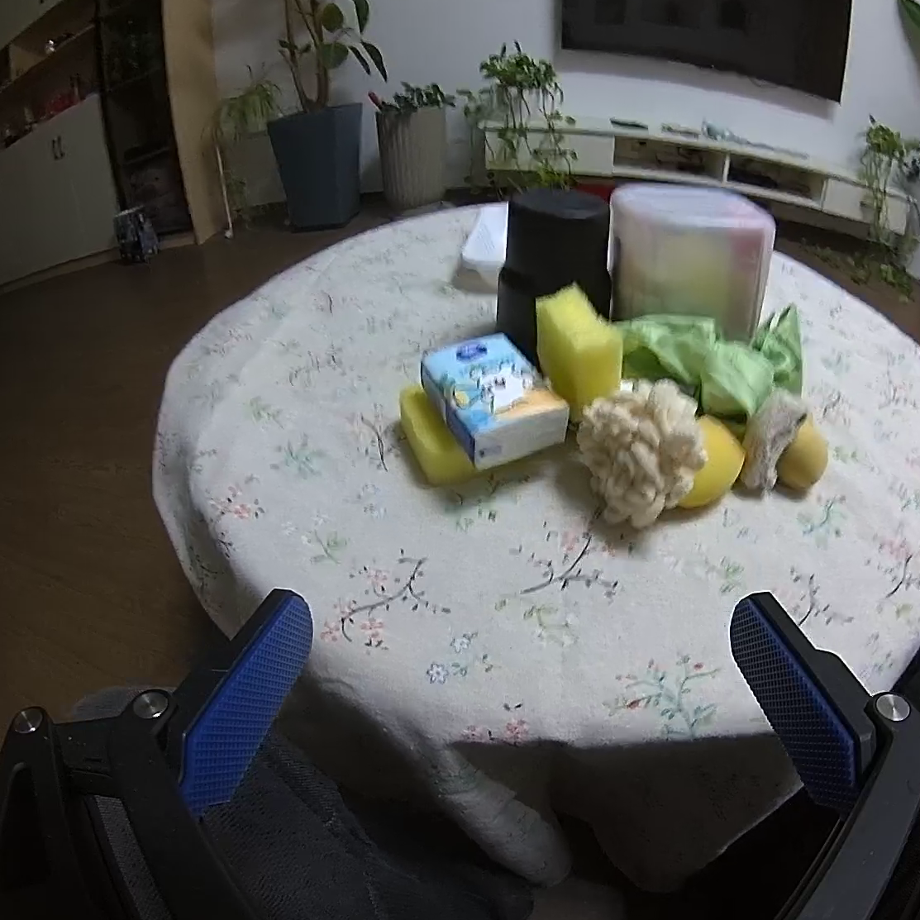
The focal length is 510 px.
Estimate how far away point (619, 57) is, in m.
1.688
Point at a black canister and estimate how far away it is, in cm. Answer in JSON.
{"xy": [556, 231], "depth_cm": 29.9}
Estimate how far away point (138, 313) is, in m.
1.497
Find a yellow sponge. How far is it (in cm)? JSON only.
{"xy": [579, 350], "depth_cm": 24.4}
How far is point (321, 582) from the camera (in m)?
0.227
